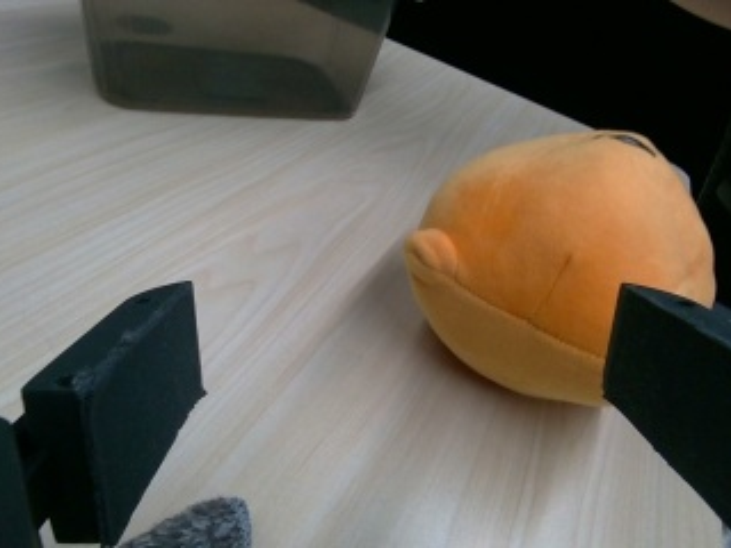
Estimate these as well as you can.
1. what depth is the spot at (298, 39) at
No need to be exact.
13 in
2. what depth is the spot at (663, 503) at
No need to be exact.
8 in
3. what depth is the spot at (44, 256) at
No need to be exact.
9 in
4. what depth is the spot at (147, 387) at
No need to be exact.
3 in
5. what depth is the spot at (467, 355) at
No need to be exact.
8 in
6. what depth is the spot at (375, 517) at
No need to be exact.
7 in
